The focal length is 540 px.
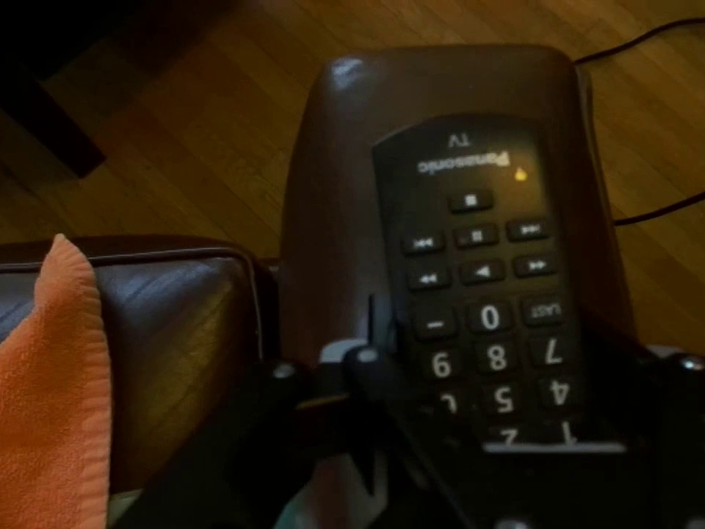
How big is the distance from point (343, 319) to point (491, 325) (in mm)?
57

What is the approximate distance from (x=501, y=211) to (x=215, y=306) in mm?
254

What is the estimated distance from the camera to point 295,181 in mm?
211

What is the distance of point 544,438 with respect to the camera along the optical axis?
0.133 m

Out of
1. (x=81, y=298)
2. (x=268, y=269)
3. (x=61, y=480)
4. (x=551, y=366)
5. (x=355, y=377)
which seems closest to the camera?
(x=355, y=377)

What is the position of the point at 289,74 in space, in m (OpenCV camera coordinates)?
(-0.103, -0.314, 0.898)

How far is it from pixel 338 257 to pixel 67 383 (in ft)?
0.616

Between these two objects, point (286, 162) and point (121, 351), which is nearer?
point (121, 351)

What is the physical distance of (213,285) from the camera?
364mm

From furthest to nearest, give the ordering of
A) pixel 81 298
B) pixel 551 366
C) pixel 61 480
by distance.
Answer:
1. pixel 81 298
2. pixel 61 480
3. pixel 551 366

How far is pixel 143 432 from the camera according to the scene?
0.328m

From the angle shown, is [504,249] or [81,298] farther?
[81,298]

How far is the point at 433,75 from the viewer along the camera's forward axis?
0.193 m

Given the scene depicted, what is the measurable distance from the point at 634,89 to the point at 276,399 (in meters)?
1.049

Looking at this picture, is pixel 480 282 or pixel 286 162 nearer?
pixel 480 282

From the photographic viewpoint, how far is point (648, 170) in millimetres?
918

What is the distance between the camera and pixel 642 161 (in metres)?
0.921

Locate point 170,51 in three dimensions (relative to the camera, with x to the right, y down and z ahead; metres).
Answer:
(-0.298, -0.349, 0.897)

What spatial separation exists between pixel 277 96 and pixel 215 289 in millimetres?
598

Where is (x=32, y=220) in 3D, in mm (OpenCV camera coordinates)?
(-477, -65, 825)

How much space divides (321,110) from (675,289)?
87.9 centimetres

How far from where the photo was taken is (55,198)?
32.73 inches

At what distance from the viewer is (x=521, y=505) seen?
2.83 inches
